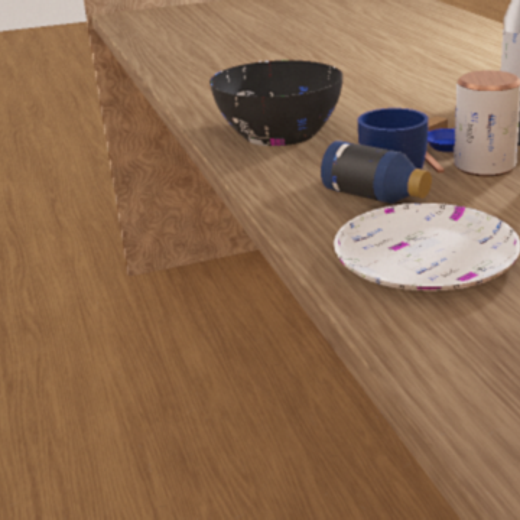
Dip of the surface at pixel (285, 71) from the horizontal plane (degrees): 78
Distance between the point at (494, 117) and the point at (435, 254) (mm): 228
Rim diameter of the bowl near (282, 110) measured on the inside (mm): 175
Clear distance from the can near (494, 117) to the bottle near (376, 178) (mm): 87
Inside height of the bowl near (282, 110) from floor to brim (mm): 77
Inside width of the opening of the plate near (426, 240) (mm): 174
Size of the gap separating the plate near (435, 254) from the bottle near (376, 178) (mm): 12
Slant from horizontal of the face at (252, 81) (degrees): 72
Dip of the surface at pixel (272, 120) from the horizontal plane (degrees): 67
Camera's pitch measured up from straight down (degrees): 63
